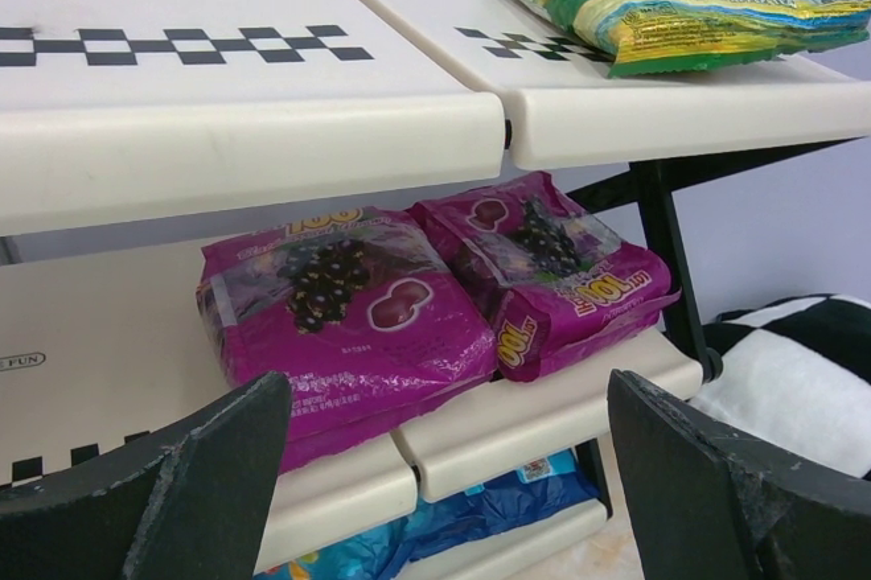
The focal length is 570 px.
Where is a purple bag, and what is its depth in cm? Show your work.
Pixel: (335, 305)
Edge pixels: (225, 369), (450, 274)
Apparent size = √((450 − 225)² + (369 − 274)²) = 244 px
Real size ≈ 12.9 cm
Distance from the camera = focal length × real size / apparent size = 570 × 12.9 / 244 = 30.1 cm
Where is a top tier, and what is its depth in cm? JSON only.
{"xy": [82, 108], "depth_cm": 12.6}
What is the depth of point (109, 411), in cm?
30.5
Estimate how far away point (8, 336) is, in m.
0.328
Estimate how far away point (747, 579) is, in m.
0.082
